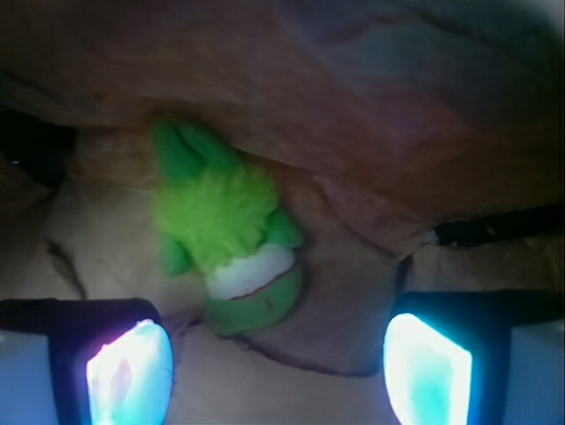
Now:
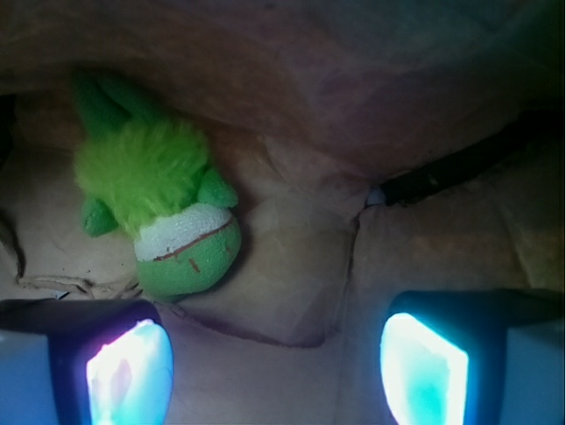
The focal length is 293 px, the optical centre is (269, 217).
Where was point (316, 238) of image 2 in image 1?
[365, 271]
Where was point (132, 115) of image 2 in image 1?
[207, 161]
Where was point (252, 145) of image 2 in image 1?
[309, 184]
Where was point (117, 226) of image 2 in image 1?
[193, 266]
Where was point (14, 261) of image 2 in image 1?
[75, 295]
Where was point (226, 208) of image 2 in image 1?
[293, 248]
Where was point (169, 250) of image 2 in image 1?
[248, 290]
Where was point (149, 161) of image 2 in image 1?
[229, 206]
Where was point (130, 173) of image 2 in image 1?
[211, 217]
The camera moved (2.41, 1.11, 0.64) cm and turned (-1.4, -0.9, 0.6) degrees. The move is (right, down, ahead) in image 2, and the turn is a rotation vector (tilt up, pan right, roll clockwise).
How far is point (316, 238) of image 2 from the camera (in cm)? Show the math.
Match in image 1: (365, 271)
Lens distortion: small
With the camera's turn undone = (365, 271) rotated by (1.4, 0.9, -0.6) degrees = (370, 263)
Parallax in x = 370 - 316 = 54 px
Pixels from centre = 370 - 269 = 101 px
Depth = (focal length * move right - pixels from centre * move ahead) / parallax = (293 * 2.41 - 101 * 0.64) / 54 = (706.13 - 64.64) / 54 = 641.49 / 54 = 11.9 cm
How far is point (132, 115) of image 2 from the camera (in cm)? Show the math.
Match in image 1: (207, 161)
Lens distortion: small
With the camera's turn undone = (207, 161) rotated by (1.4, 0.9, -0.6) degrees = (211, 154)
Parallax in x = 211 - 132 = 79 px
Pixels from centre = 211 - 269 = -58 px
Depth = (focal length * move right - pixels from centre * move ahead) / parallax = (293 * 2.41 - (-58) * 0.64) / 79 = (706.13 - (-37.12)) / 79 = 743.25 / 79 = 9.4 cm
